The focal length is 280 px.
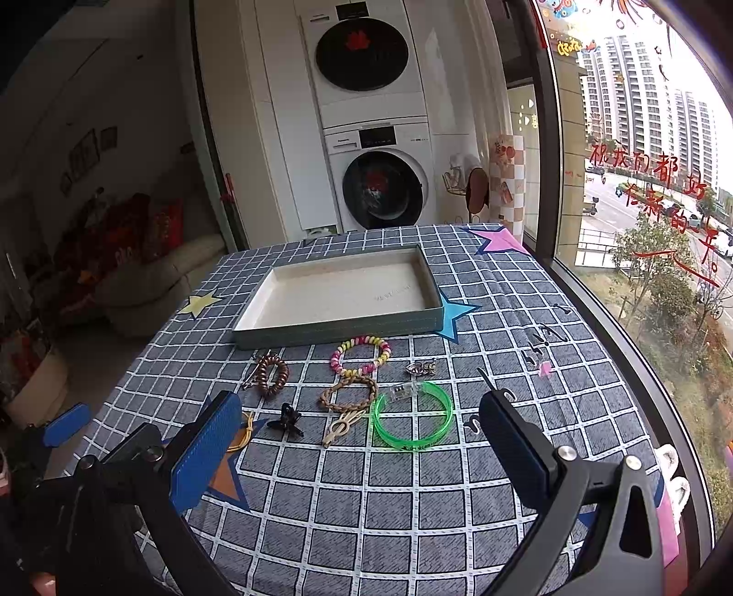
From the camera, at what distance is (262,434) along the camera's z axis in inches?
10.44

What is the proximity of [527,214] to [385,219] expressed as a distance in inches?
31.18

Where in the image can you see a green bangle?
(413, 422)

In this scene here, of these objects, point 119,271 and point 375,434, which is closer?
point 375,434

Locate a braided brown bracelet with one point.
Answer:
[348,392]

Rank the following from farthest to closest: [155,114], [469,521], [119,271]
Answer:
[155,114] → [119,271] → [469,521]

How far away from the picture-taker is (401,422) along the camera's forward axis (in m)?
0.257

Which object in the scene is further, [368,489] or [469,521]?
[368,489]

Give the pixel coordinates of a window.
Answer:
[642,184]

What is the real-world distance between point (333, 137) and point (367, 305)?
136.1 centimetres

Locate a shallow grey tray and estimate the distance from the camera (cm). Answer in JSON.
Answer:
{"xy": [339, 330], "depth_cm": 35.8}

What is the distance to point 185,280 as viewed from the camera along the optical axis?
1168mm

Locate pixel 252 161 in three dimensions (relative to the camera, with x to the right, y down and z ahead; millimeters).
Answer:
(-527, -751, 1184)

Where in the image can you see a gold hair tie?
[246, 435]

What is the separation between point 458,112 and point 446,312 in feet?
4.888

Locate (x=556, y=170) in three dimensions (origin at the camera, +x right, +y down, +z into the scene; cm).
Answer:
(89.4, -64.4, 91.7)

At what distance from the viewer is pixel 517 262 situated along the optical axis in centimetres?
46.9

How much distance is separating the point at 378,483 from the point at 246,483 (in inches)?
4.94

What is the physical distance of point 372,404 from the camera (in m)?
0.282

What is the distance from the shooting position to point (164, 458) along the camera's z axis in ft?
0.200

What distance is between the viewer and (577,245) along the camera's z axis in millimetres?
1074

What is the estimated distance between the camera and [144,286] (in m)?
1.156

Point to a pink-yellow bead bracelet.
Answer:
(361,355)
